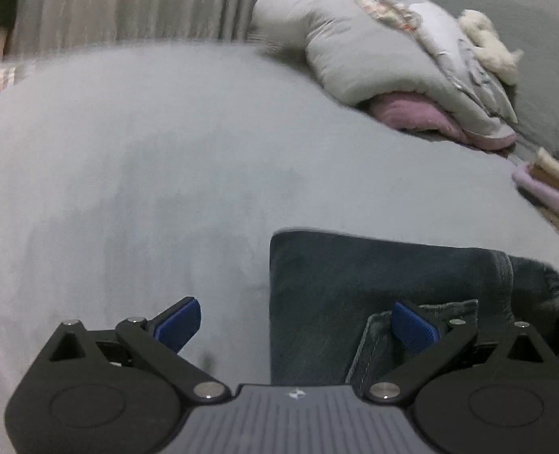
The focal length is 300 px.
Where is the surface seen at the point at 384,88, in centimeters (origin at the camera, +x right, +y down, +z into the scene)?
(22.8, -30.6, 58.1)

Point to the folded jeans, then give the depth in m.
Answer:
(373, 273), 0.170 m

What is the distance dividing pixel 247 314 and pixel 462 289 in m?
0.149

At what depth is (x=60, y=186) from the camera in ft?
0.881

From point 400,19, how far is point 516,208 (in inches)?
22.05

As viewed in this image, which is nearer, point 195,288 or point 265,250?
point 195,288

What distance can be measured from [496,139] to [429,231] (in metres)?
0.595

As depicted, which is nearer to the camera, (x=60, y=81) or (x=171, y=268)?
(x=171, y=268)

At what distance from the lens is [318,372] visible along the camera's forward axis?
5.31 inches

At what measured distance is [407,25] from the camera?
609 mm

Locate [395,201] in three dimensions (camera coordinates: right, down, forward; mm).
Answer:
(146, -33, 358)

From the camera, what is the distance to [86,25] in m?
1.459

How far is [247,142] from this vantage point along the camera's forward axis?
0.405m

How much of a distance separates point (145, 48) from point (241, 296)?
1149 mm

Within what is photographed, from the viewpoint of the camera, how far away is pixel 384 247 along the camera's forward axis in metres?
0.184

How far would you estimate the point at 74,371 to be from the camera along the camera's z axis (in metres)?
0.057

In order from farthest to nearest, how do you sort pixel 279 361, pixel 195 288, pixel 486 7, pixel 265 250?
1. pixel 486 7
2. pixel 265 250
3. pixel 195 288
4. pixel 279 361

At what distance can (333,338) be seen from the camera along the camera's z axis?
144 mm

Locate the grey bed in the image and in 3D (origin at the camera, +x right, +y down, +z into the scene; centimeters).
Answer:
[172, 161], at (-12.8, -7.7, 33.7)
